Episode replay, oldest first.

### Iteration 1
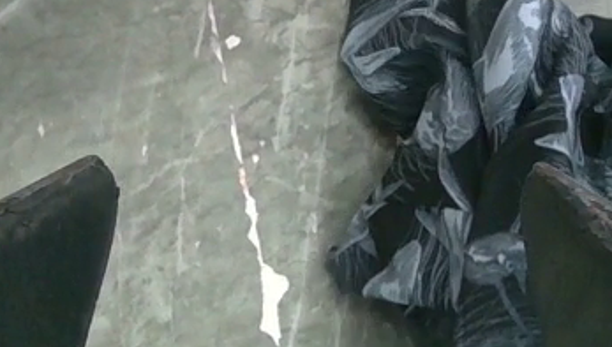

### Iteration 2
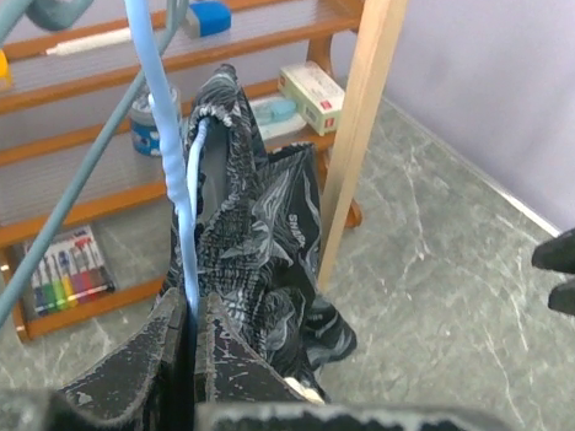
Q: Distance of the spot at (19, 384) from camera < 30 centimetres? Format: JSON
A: {"estimate": false}
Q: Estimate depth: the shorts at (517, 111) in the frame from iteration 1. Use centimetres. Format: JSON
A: {"estimate_cm": 34.3}
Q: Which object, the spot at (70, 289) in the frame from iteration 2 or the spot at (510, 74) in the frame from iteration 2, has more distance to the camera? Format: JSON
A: {"estimate": "spot at (510, 74) in the frame from iteration 2"}
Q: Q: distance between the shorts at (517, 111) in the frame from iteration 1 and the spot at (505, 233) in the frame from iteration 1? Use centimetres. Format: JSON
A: {"estimate_cm": 6.3}
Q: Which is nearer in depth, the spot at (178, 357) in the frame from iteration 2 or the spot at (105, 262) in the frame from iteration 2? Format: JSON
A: {"estimate": "spot at (178, 357) in the frame from iteration 2"}
